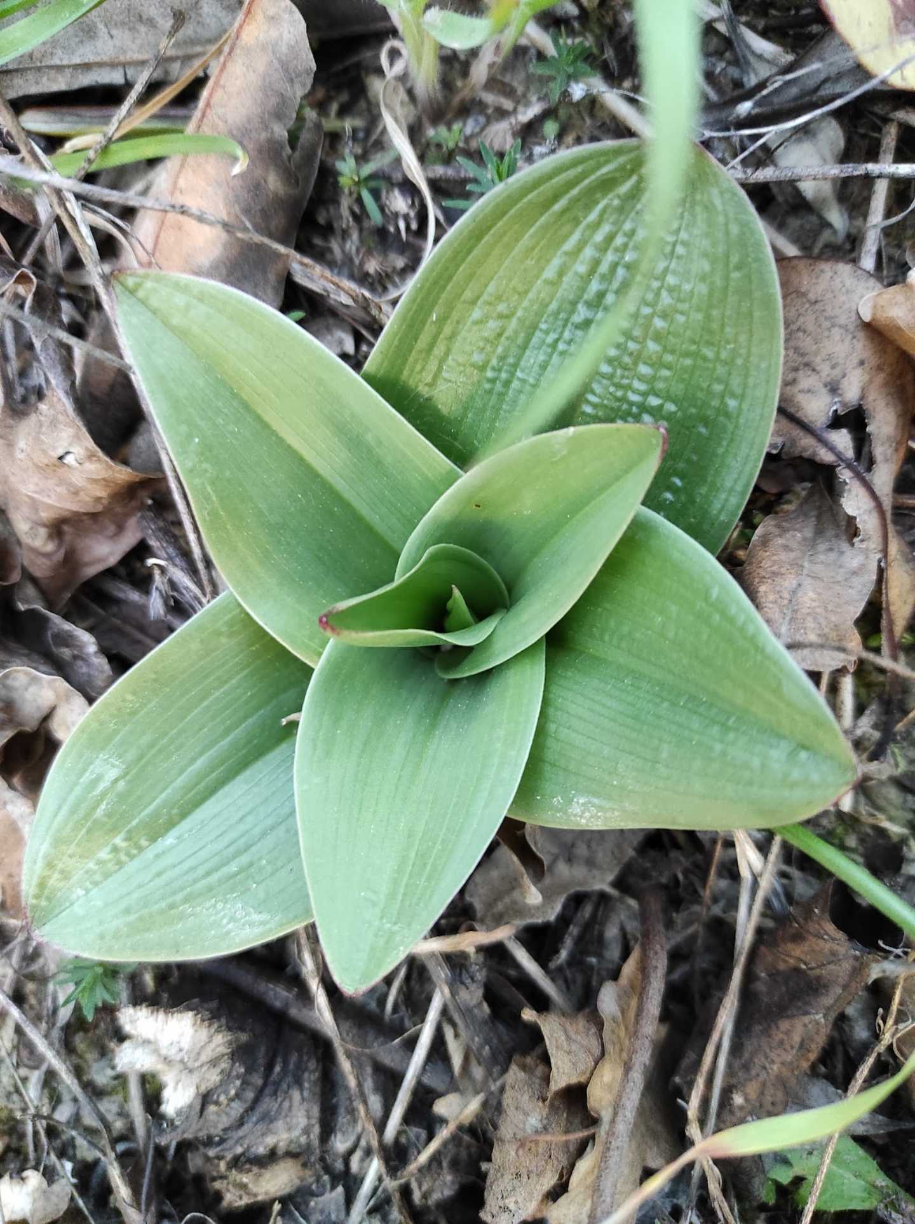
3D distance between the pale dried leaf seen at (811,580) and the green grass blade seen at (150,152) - 15 centimetres
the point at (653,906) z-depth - 23 centimetres
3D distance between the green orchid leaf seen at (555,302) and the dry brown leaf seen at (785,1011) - 14 centimetres
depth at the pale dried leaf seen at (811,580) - 22 centimetres
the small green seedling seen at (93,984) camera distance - 23 centimetres
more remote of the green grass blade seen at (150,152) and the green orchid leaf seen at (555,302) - the green grass blade
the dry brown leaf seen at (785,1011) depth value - 22 centimetres
